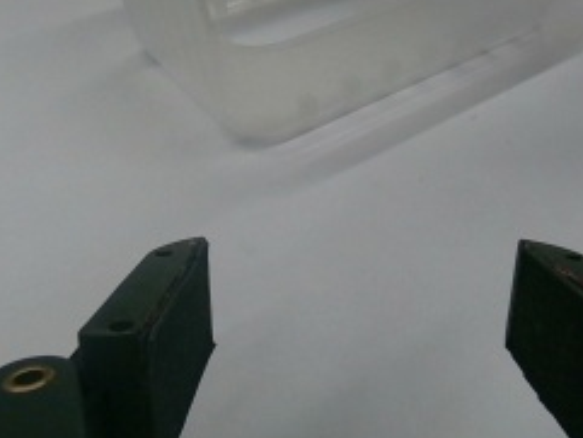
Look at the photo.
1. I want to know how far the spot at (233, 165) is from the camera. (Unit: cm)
23.2 cm
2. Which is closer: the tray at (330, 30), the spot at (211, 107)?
The tray at (330, 30)
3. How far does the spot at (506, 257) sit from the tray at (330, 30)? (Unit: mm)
112 mm
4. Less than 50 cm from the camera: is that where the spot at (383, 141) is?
Yep
